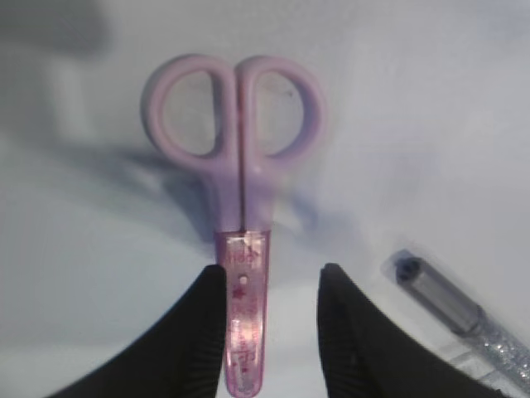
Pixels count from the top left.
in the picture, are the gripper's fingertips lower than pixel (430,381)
No.
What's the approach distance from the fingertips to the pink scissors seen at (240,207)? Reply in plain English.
Looking down the gripper's axis, the fingertips are behind the pink scissors seen at (240,207) by 21 mm.
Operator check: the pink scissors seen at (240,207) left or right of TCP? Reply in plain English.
For alignment with the pink scissors seen at (240,207), the direction of travel is left.
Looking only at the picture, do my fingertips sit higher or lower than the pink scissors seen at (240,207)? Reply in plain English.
The fingertips are lower in the picture.
